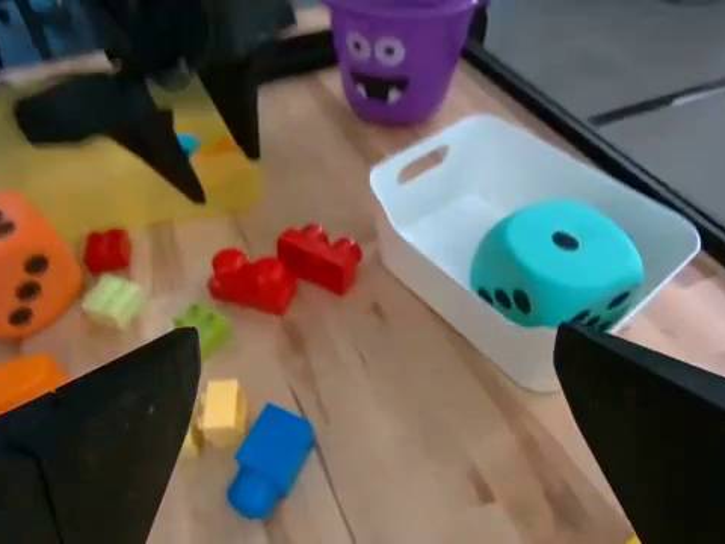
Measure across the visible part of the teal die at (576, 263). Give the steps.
Real span ≈ 10.3 cm
Edges: (472, 262), (642, 265)
Span in the image = √((642 − 472)² + (265 − 262)²) = 170 px
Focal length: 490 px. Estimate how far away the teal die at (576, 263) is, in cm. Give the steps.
Distance = focal length × real span ÷ span in the image = 490 × 10.3 ÷ 170 = 29.7 cm
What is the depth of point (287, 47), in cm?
64.2
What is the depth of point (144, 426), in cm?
8.1
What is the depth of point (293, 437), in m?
0.287
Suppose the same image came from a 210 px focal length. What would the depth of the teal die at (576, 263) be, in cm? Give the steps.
Distance = focal length × real span ÷ span in the image = 210 × 10.3 ÷ 170 = 12.7 cm
